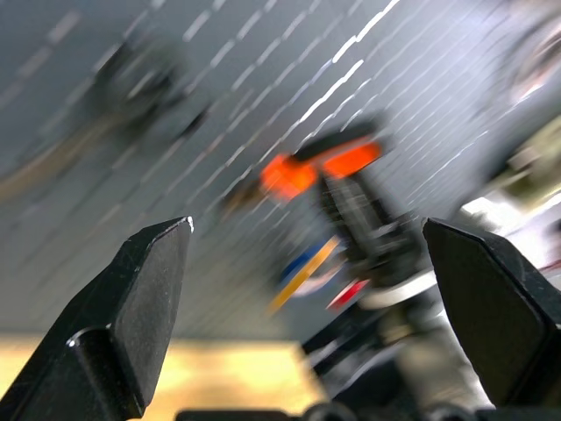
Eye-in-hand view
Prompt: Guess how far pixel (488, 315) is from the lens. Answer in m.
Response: 0.076 m

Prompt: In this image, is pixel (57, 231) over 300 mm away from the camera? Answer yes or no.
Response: No

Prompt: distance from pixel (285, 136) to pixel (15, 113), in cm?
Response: 18.2 cm

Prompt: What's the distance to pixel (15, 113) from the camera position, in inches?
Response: 7.2 in

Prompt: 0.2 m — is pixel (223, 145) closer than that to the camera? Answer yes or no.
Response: No

